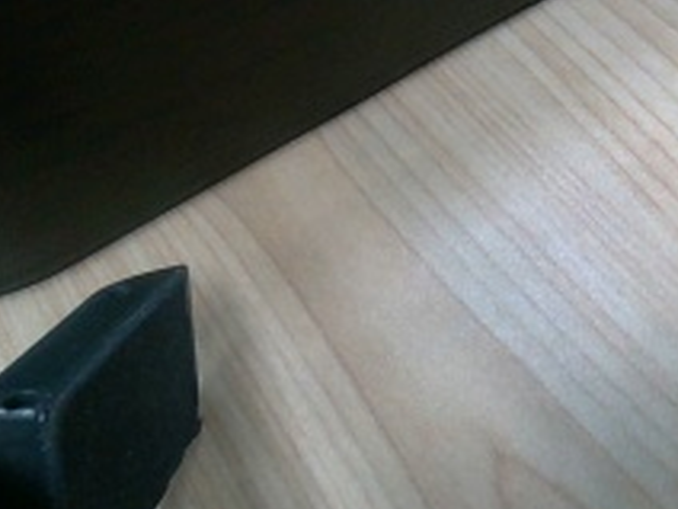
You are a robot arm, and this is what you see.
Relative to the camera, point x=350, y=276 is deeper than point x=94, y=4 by 0.028 m.
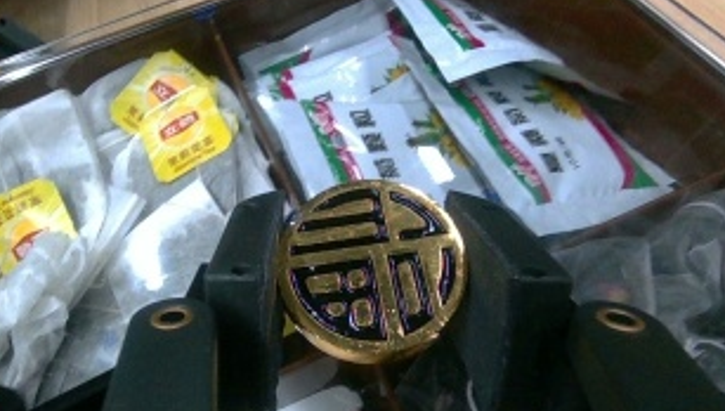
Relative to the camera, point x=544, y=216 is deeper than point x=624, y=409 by 0.079 m.
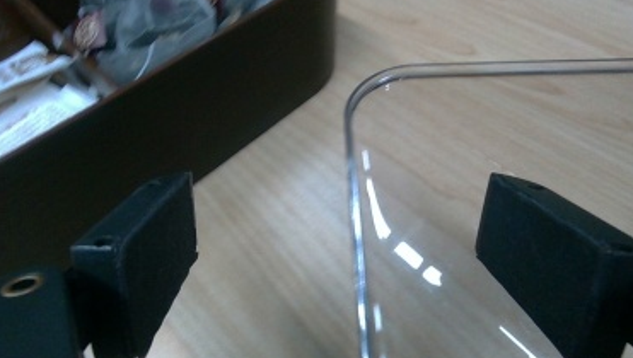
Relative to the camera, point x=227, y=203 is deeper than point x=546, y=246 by 0.091 m.
